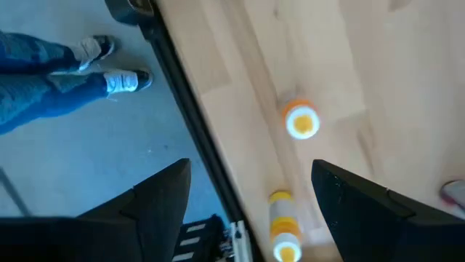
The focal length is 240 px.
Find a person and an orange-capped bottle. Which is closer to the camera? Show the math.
Person: pixel (51, 87), depth ~ 78.8 cm
Orange-capped bottle: pixel (285, 231), depth ~ 24.7 cm
Compare the depths: 24.7 < 78.8
Answer: orange-capped bottle
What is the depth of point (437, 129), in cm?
27.3
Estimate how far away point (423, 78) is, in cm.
26.1
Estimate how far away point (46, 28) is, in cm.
121.3
